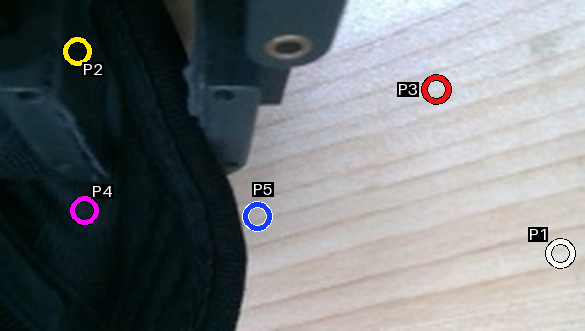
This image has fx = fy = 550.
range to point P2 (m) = 0.079
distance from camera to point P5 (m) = 0.146
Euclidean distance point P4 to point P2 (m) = 0.055
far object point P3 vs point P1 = point P1
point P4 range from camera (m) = 0.123
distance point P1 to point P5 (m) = 0.078
